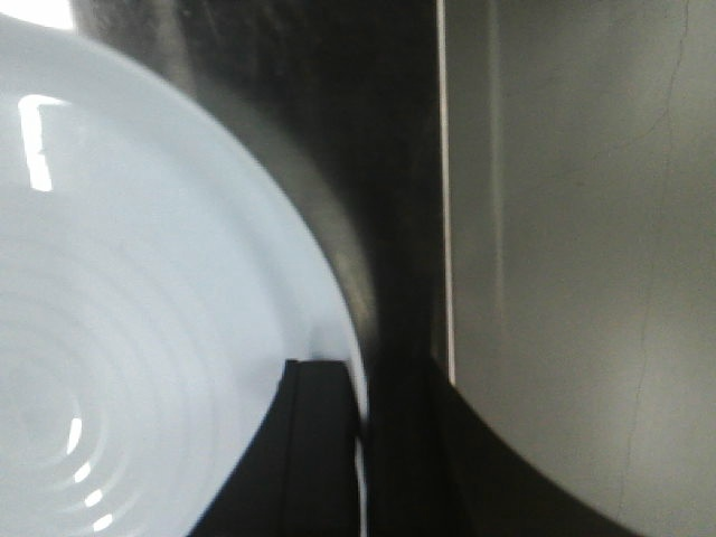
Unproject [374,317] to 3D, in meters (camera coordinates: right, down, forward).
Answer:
(0.004, 0.016, 0.131)

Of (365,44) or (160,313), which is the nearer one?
(365,44)

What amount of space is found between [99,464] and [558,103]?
80.9 cm

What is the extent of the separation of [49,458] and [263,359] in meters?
0.072

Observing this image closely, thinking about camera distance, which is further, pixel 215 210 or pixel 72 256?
pixel 72 256

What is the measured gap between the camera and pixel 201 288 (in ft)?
0.492

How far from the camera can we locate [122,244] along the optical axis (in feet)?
0.473

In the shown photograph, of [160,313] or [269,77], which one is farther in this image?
[160,313]

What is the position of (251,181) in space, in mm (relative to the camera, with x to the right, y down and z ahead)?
(-23, -14, 118)

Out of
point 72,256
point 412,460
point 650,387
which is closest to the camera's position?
point 412,460

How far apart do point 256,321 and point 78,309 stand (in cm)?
5.0

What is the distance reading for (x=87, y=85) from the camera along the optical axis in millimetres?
117

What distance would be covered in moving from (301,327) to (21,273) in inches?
3.30

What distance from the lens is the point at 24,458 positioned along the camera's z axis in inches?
6.44

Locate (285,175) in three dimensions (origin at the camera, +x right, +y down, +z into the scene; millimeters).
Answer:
(-16, -17, 127)

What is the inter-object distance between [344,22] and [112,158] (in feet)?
0.197

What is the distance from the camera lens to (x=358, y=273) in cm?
12.9

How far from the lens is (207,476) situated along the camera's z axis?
0.522ft

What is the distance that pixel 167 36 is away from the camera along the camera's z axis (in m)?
0.123

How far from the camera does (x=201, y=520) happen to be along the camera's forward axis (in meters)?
0.070

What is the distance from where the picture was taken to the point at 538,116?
0.831 m

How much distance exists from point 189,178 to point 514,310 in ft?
2.622

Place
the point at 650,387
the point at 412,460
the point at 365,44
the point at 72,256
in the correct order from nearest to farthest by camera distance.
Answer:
the point at 412,460
the point at 365,44
the point at 72,256
the point at 650,387
